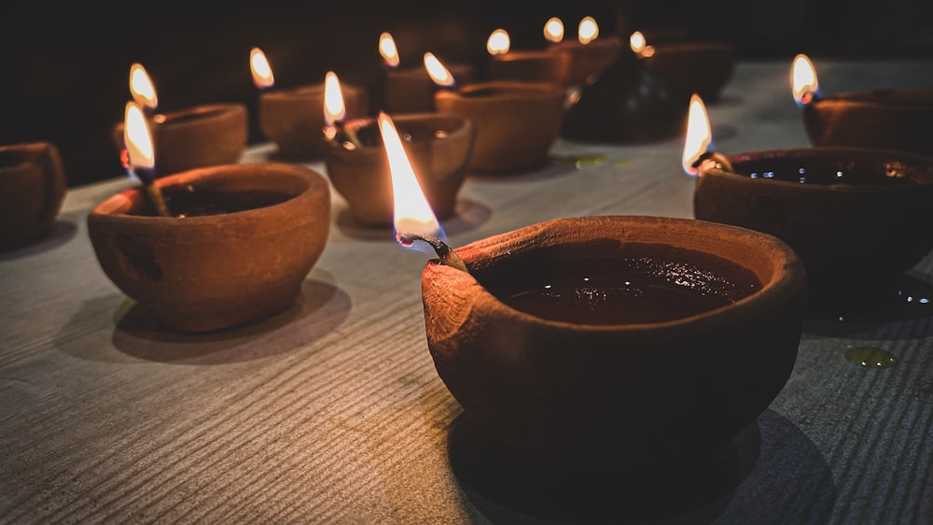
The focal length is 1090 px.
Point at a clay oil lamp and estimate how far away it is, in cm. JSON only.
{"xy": [609, 333], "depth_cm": 18.7}
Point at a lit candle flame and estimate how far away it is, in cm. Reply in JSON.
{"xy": [406, 191], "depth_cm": 23.0}
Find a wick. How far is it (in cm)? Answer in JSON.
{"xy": [438, 248], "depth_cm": 21.9}
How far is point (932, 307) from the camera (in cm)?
28.2
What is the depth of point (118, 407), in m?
0.26
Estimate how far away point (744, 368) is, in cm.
19.2
